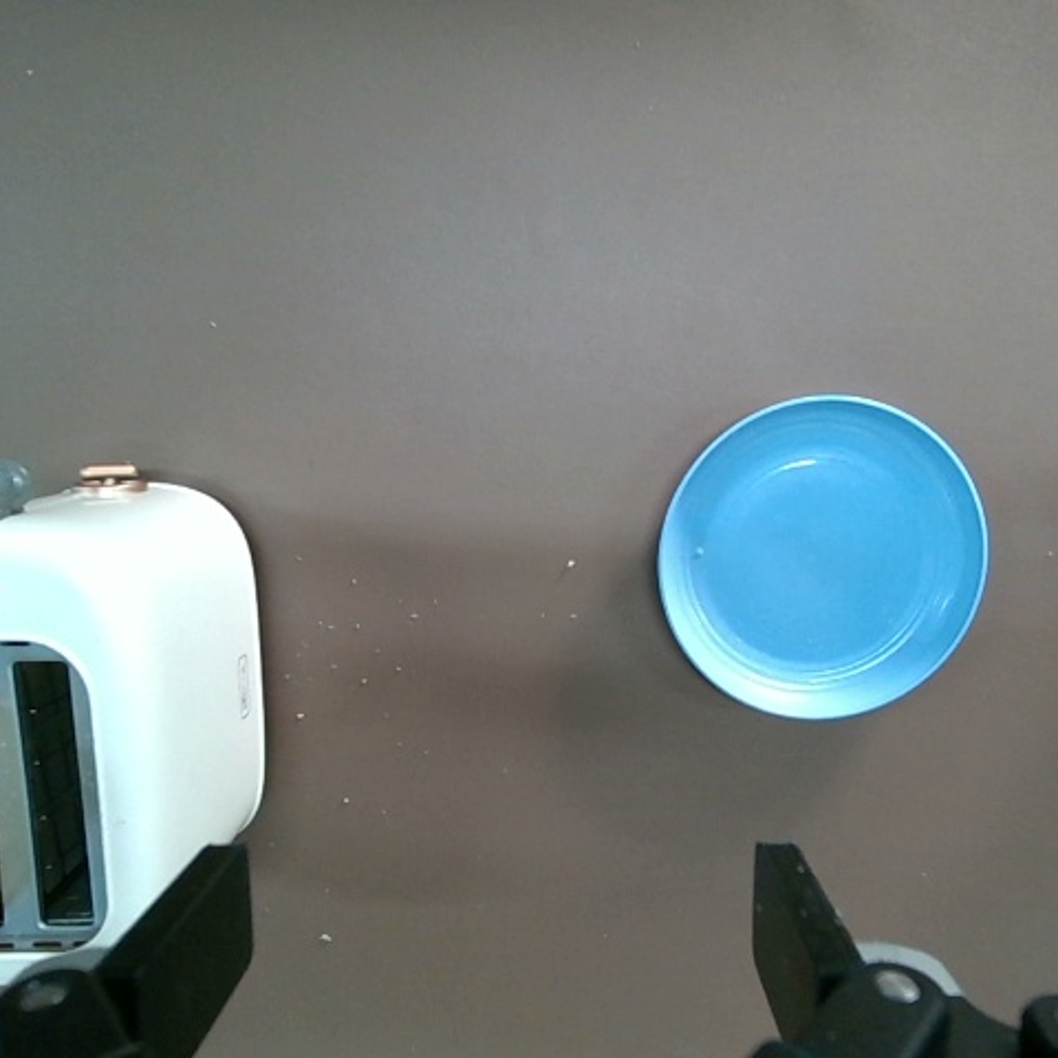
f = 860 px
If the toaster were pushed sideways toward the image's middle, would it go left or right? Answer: Right.
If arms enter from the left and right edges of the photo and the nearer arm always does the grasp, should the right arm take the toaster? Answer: No.
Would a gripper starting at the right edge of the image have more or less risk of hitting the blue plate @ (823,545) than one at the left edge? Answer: More.
